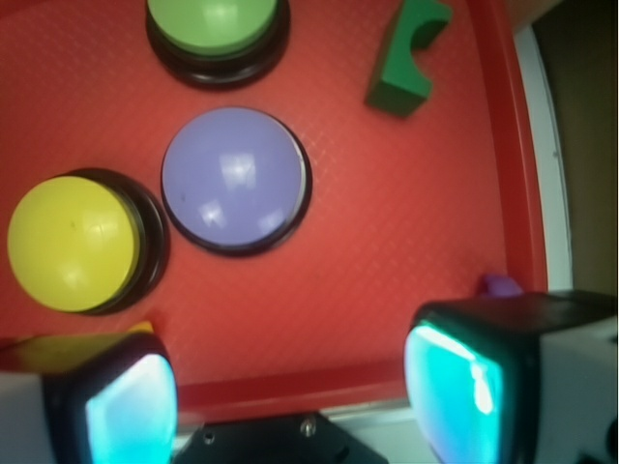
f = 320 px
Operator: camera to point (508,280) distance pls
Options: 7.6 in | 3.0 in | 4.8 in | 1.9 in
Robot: 7.6 in
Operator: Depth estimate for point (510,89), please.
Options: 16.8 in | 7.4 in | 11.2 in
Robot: 7.4 in
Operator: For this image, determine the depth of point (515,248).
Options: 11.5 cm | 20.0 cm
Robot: 20.0 cm
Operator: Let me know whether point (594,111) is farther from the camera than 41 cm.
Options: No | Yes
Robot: No
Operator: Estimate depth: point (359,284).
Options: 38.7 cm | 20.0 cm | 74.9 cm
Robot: 20.0 cm
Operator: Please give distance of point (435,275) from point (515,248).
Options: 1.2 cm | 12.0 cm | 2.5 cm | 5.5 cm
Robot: 5.5 cm
